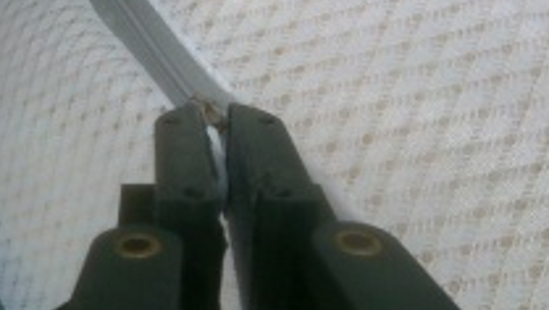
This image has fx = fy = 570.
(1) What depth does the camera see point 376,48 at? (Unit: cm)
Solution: It's 16.1 cm away.
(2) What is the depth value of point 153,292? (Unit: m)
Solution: The depth is 0.061 m.
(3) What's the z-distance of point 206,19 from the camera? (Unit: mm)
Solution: 171 mm or so.
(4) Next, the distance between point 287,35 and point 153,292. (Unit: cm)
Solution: I'd say 11.7 cm.
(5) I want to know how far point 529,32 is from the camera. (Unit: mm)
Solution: Around 154 mm.
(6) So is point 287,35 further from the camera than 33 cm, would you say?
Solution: No.
